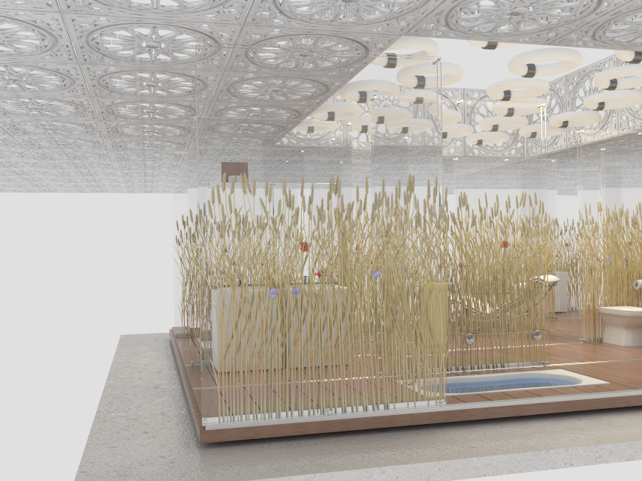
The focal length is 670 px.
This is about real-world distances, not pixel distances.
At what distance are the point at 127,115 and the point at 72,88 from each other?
134cm

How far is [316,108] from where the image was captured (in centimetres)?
474

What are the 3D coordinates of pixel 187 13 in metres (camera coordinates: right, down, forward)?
(-0.90, -1.53, 4.50)

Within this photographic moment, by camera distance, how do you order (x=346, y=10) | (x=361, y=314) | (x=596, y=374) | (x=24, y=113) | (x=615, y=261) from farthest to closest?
(x=615, y=261), (x=24, y=113), (x=596, y=374), (x=361, y=314), (x=346, y=10)

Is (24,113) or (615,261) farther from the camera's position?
(615,261)

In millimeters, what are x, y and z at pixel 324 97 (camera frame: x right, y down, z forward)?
(21, -1013, 4752)

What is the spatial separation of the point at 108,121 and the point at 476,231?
459cm

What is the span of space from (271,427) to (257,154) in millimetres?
1902

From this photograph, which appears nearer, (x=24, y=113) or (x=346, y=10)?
(x=346, y=10)

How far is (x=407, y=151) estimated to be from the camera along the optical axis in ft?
16.1

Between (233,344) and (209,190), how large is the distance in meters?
1.07

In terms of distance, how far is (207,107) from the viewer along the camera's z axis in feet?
14.9

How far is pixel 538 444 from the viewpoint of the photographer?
14.8 ft

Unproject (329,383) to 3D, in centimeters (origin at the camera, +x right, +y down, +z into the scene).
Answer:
(6, 102, 472)

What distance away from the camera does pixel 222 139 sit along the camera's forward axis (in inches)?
180

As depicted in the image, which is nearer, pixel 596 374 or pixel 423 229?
pixel 423 229

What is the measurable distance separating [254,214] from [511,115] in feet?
10.4

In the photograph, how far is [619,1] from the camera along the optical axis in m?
4.45

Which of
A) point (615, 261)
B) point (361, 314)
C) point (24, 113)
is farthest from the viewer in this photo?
point (615, 261)

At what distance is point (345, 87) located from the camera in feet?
15.7

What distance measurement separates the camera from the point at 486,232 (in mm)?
6438

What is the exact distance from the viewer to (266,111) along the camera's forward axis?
465 cm

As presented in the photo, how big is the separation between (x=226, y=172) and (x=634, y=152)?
5.96 m
